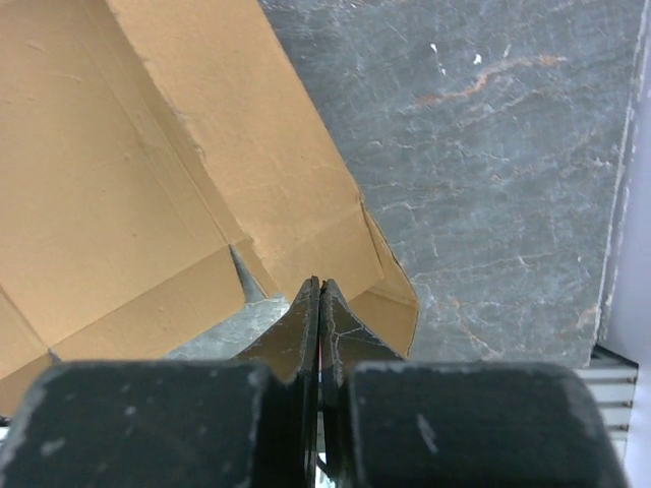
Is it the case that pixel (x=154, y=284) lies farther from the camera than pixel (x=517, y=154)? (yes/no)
No.

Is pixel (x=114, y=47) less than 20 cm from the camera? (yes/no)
No.

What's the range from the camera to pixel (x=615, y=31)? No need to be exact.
Around 41 cm.

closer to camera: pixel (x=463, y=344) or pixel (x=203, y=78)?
Pixel (x=203, y=78).

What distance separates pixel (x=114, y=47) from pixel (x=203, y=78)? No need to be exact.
Around 21 cm.

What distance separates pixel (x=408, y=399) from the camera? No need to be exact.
Around 3 cm.

